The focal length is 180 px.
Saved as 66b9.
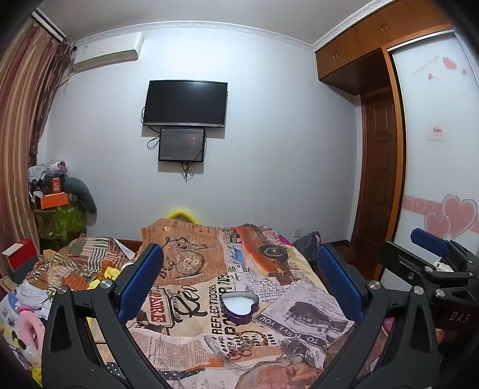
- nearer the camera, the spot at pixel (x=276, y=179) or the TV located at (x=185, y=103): TV located at (x=185, y=103)
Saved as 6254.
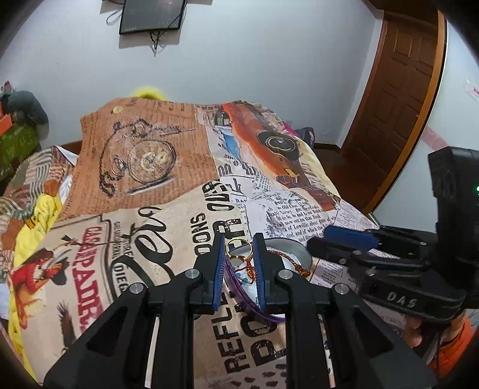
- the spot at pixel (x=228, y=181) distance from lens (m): 0.37
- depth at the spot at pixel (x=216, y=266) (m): 0.08
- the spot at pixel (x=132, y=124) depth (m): 0.42
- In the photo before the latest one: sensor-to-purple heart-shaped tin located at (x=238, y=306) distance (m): 0.41
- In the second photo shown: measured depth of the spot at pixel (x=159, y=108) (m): 0.55
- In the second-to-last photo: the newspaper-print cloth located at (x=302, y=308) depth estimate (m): 0.40
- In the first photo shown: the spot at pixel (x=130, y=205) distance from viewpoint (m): 1.49
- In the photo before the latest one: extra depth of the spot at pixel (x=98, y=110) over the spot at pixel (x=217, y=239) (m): 0.30
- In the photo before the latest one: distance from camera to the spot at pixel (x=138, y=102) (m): 1.37
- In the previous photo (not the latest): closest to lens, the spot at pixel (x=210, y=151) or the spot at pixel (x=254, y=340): spot at pixel (x=254, y=340)
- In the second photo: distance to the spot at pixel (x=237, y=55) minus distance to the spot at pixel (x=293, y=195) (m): 0.71
